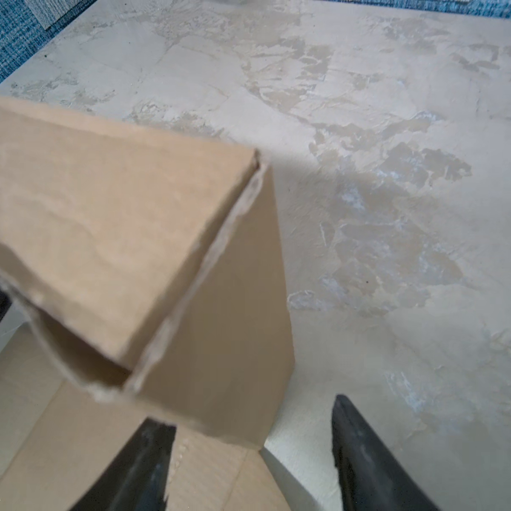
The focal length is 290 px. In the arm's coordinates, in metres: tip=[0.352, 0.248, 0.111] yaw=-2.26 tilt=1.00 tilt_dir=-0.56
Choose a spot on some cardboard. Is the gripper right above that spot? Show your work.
Cardboard: pixel (120, 222)
Where the gripper would land: (282, 421)
Gap right in the picture ~ -0.014 m
Gap up in the picture ~ 0.031 m
Picture right, in the arm's axes = (cos(yaw), sin(yaw)) = (cos(-2.26), sin(-2.26)) = (-0.636, -0.772)
Picture up, in the arm's axes = (-sin(yaw), cos(yaw)) = (0.772, -0.636)
Move = gap right * picture right + gap up * picture up = -0.014 * (-0.636, -0.772) + 0.031 * (0.772, -0.636) = (0.033, -0.009) m
Target = tip + move = (0.352, 0.248) + (0.033, -0.009) = (0.385, 0.239) m
Distance to move = sqrt(0.033**2 + (-0.009)**2) = 0.034 m
Lined up (within 0.02 m)? 0.034 >= 0.02, so no
